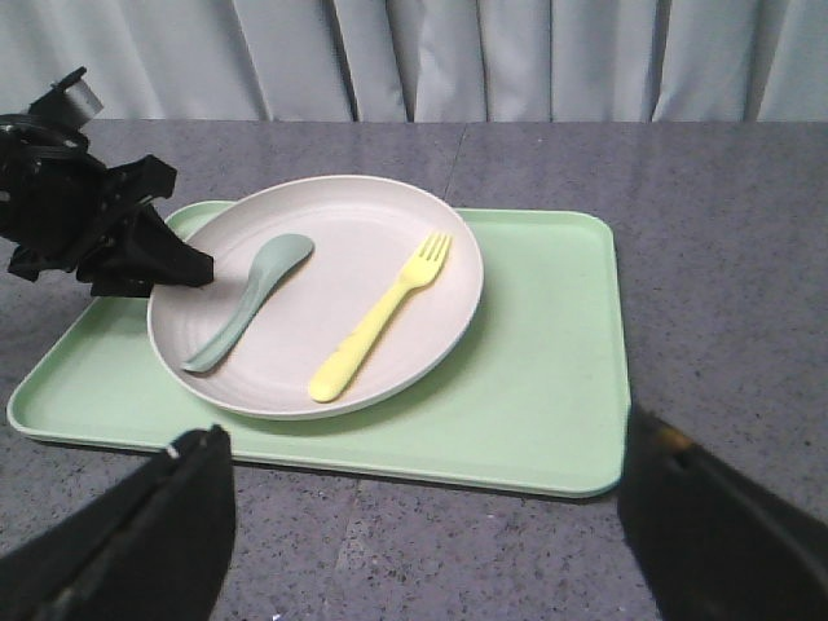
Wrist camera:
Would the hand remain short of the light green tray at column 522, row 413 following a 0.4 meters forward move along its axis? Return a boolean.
false
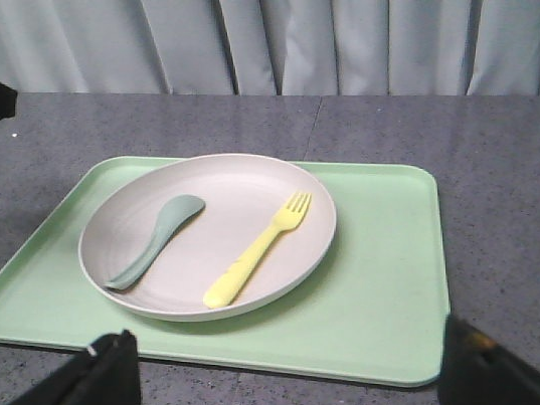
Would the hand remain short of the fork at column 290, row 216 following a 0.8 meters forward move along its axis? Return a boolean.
false
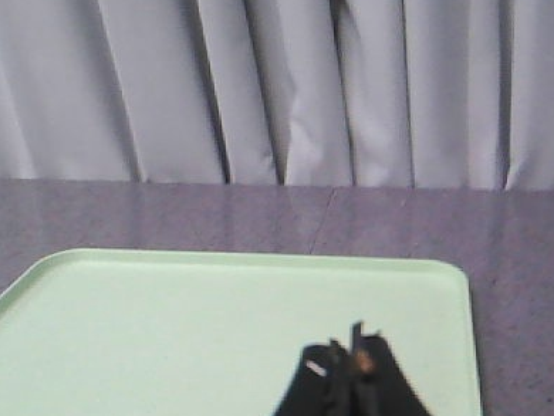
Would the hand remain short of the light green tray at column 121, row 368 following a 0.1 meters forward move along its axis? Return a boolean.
true
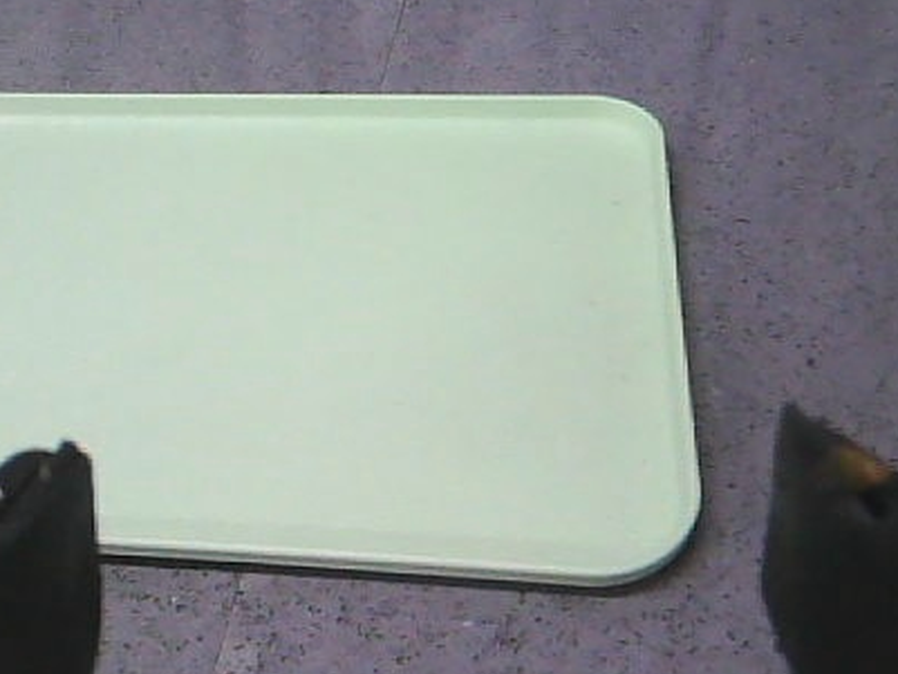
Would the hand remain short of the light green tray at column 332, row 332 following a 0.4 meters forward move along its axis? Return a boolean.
false
